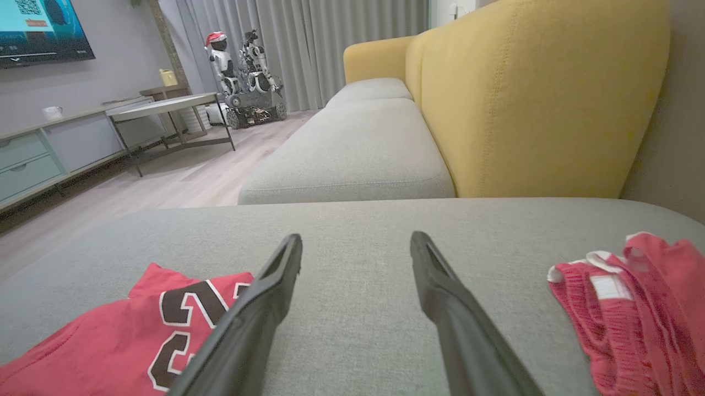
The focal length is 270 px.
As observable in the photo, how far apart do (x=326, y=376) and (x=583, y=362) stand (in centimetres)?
20.1

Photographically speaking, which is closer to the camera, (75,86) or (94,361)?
(94,361)

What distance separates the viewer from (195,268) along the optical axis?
0.352m

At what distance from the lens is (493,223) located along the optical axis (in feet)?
1.203

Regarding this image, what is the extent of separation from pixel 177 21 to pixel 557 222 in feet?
14.103

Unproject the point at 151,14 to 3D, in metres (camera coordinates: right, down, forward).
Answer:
(-2.055, -2.097, 2.636)

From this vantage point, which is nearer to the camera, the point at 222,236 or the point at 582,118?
the point at 222,236

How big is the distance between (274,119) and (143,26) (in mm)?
1498

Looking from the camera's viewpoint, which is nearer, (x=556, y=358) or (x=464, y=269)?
(x=556, y=358)

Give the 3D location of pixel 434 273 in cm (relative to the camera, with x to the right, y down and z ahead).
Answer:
(2.6, 1.7, 8.6)

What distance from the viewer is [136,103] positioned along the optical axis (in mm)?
2209

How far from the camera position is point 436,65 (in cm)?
93.4

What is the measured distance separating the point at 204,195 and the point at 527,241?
1.643 metres

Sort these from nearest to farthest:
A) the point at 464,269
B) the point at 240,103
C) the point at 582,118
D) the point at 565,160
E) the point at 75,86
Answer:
the point at 464,269 < the point at 582,118 < the point at 565,160 < the point at 75,86 < the point at 240,103

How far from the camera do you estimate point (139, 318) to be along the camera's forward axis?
0.734 feet

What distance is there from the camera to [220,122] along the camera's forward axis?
11.101 feet

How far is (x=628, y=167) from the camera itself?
0.497 m

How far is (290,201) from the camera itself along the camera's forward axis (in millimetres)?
670

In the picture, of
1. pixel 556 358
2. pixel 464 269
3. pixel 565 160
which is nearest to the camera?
pixel 556 358

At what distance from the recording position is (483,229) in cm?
35.8

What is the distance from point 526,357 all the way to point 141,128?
119.53 inches

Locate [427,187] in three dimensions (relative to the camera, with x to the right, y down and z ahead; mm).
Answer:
(174, -76, 630)

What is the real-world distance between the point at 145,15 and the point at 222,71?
85.4 centimetres
